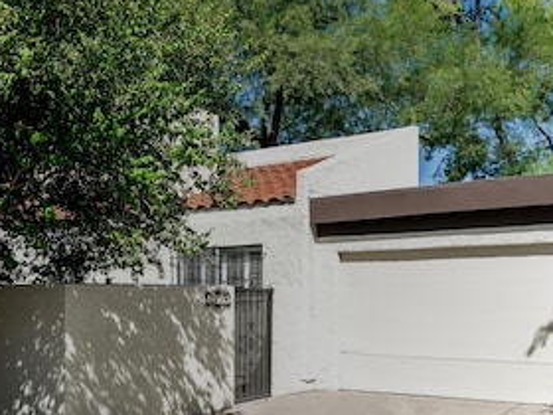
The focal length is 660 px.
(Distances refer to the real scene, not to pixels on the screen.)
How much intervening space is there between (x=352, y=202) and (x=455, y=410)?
354 centimetres

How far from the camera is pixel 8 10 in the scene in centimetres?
521

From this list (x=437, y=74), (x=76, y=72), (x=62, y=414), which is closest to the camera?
(x=76, y=72)

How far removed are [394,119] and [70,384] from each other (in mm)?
14737

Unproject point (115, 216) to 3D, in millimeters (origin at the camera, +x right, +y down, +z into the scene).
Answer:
(-1625, 114, 6939)

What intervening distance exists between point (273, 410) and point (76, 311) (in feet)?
10.7

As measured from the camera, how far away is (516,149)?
20.6 metres

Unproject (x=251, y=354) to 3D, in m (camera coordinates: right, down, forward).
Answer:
(-0.38, 2.34, 10.35)

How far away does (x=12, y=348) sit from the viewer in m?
7.81

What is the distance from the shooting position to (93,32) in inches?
244

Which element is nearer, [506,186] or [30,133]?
[30,133]

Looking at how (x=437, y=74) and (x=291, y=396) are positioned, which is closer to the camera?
(x=291, y=396)

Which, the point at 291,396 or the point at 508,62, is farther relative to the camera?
the point at 508,62

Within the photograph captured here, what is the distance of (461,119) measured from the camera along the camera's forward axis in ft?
62.6

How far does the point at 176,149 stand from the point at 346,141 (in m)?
6.12

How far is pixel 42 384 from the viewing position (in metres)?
7.44

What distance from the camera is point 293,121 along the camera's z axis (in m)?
21.3

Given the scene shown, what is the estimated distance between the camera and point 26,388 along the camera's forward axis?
7624 millimetres

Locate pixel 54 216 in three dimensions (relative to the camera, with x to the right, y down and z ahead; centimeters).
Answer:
(-201, 10, 625)

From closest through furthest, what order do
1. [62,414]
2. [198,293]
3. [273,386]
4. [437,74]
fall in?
[62,414] → [198,293] → [273,386] → [437,74]

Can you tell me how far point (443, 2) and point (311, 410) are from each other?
662 inches

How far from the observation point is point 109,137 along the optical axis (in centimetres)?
604

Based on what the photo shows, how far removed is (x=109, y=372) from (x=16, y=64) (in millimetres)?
3785
